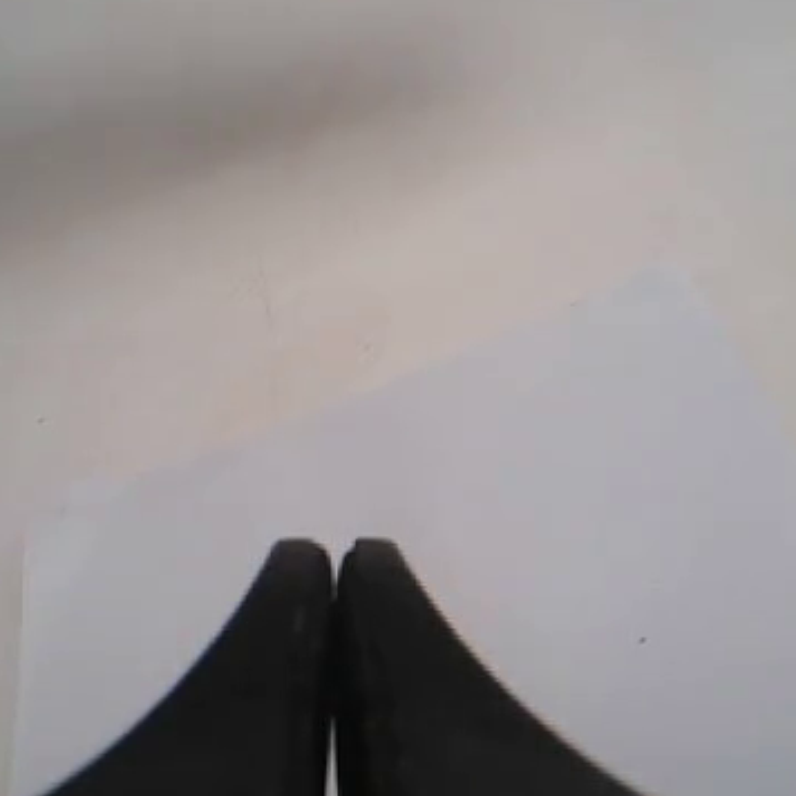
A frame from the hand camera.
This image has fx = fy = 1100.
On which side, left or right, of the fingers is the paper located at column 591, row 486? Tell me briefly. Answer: Should be right.
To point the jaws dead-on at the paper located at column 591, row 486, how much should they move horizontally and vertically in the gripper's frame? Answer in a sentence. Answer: Go 7.4 cm right and 6.1 cm down.
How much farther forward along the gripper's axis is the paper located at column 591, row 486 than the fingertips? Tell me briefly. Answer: 16.8 cm.
